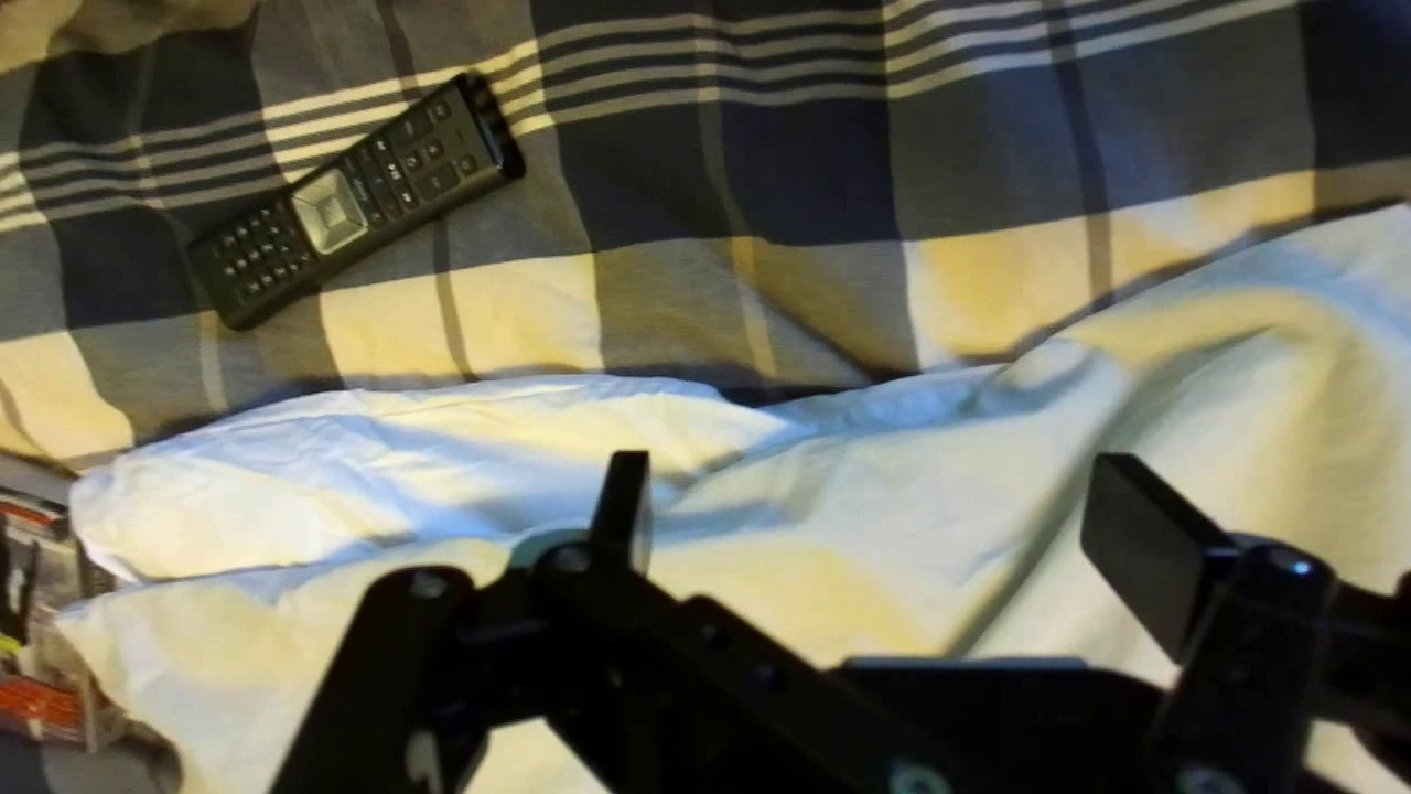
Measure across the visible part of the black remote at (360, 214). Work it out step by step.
Physical span ≈ 4.7 cm
Edge pixels: (330, 160), (379, 248)
Span in pixels = √((379 − 330)² + (248 − 160)²) = 101 px
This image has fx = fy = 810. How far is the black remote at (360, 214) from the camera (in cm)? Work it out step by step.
Distance from the camera = focal length × physical span ÷ span in pixels = 810 × 4.7 ÷ 101 = 37.7 cm
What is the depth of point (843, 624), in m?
0.306
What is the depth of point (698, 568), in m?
0.323
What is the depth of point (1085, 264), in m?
0.324
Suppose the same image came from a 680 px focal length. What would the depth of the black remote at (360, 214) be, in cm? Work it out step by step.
Distance from the camera = focal length × physical span ÷ span in pixels = 680 × 4.7 ÷ 101 = 31.6 cm
